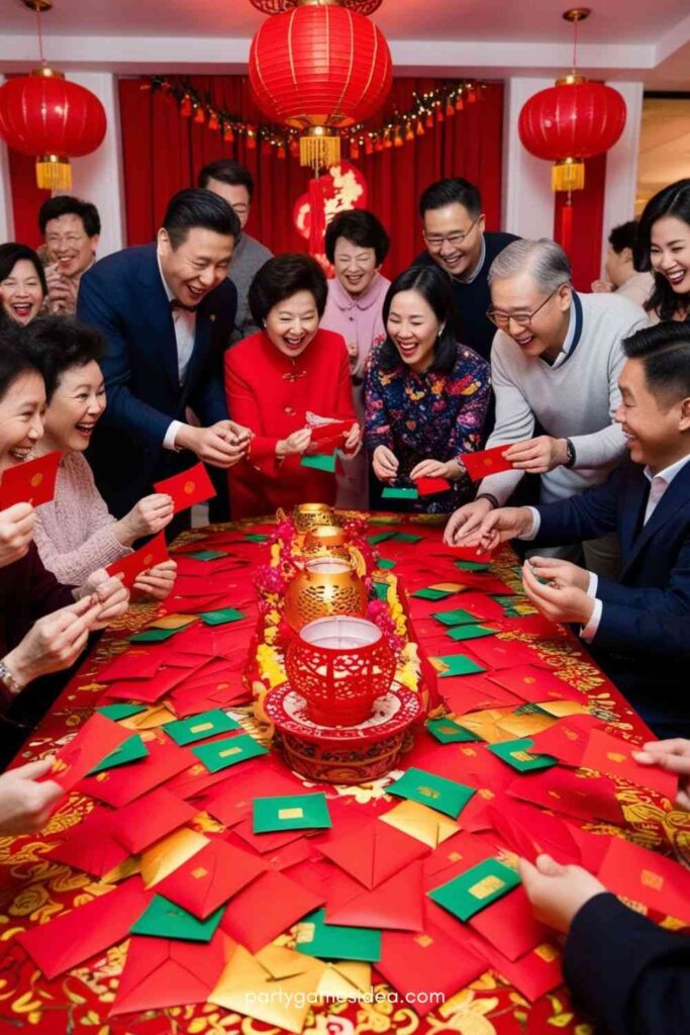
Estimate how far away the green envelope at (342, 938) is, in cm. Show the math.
Edges: (300, 928), (381, 954)
True span ≈ 7.7 cm
Apparent span = √((381 - 300)² + (954 - 928)²) = 85 px
Focal length ≈ 850 px
Depth = focal length × true span / apparent span = 850 × 7.7 / 85 = 77.0 cm
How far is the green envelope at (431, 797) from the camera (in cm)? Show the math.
Edges: (397, 778), (466, 805)
True span ≈ 8.7 cm
Apparent span = √((466 - 397)² + (805 - 778)²) = 74 px
Depth = focal length × true span / apparent span = 850 × 8.7 / 74 = 99.9 cm
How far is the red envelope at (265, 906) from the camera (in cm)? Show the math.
Edges: (230, 937), (300, 883)
True span ≈ 8.4 cm
Apparent span = √((300 - 230)² + (937 - 883)²) = 88 px
Depth = focal length × true span / apparent span = 850 × 8.4 / 88 = 81.1 cm
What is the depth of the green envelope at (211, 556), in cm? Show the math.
Edges: (187, 555), (229, 555)
True span ≈ 9.7 cm
Apparent span = 229 - 187 = 42 px
Depth = focal length × true span / apparent span = 850 × 9.7 / 42 = 196.3 cm
